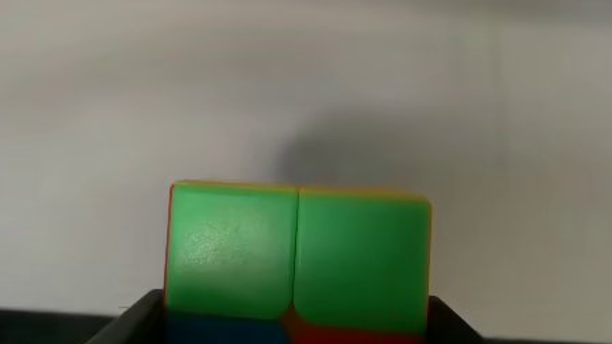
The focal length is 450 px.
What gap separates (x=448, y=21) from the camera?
22.8 centimetres

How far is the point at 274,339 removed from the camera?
0.272ft

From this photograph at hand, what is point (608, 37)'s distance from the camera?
23.6 cm

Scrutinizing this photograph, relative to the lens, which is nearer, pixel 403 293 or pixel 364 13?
pixel 403 293

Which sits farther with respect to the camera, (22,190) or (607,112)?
(607,112)

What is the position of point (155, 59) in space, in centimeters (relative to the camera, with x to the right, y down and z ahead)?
(-6.9, -5.2, 20.5)

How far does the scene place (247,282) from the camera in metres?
0.08

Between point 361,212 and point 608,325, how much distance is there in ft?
0.54

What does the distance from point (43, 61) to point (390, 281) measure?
0.19 m

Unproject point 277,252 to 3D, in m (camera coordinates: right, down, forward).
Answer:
(-0.005, 0.015, 0.084)

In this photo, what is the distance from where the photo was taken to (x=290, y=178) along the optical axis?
19.7cm

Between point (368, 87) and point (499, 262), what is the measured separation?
0.10 meters

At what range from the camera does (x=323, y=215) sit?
0.277 ft

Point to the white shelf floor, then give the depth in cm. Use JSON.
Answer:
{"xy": [516, 119], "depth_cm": 21.7}

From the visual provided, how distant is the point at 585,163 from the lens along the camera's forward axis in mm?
214

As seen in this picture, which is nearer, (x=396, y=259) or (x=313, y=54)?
(x=396, y=259)

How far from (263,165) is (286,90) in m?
0.04

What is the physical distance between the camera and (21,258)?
17.4 cm

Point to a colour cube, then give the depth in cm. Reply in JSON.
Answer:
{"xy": [295, 255], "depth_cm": 8.5}
